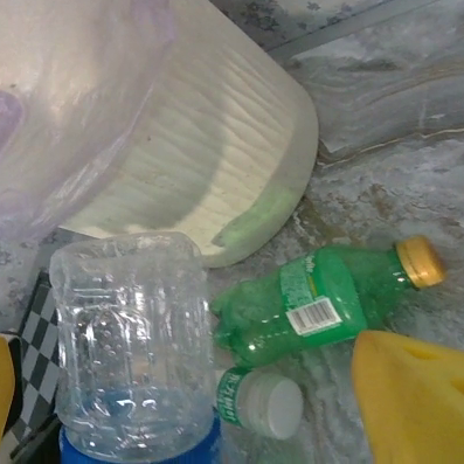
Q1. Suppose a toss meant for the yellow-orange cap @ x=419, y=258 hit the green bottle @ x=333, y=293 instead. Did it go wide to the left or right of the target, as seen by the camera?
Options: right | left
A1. left

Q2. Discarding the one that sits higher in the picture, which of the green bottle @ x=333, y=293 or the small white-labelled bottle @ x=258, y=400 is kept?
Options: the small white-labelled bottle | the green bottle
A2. the small white-labelled bottle

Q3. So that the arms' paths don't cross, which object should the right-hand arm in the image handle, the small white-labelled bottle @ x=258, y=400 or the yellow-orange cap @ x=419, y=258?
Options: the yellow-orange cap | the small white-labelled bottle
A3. the yellow-orange cap

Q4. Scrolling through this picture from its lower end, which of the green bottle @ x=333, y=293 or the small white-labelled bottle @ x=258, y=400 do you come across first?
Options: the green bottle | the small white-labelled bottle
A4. the small white-labelled bottle

